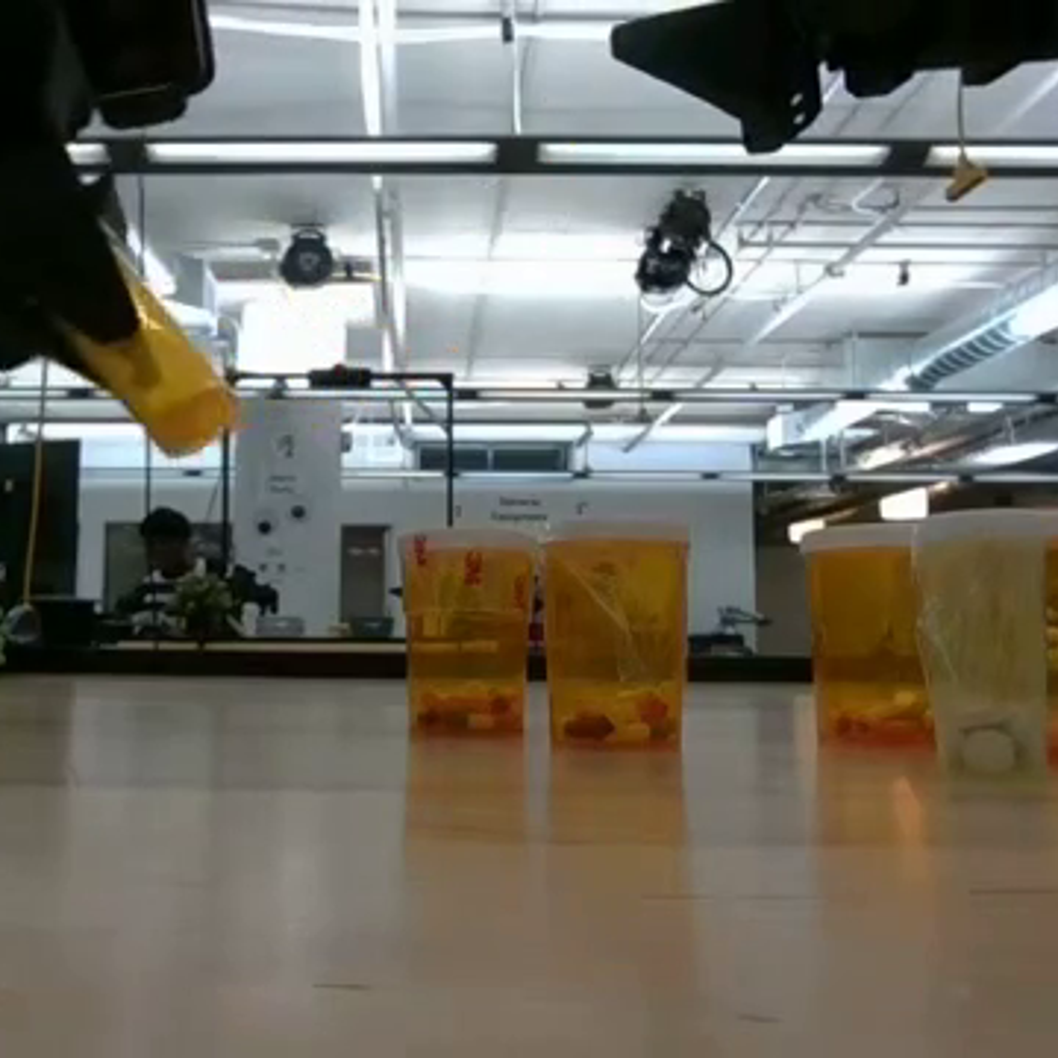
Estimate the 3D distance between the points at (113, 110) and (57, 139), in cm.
9.4
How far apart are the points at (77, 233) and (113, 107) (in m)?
0.107
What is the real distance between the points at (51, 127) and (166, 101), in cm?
9.7
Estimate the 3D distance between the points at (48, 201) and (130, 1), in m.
0.083
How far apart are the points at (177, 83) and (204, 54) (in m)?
0.012
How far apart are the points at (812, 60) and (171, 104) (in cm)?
26.0
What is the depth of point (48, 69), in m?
0.223
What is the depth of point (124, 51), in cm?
27.9
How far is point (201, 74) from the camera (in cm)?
29.3
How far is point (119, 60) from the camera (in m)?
0.281
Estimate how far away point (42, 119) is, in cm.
22.1
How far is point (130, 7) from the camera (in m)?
0.266
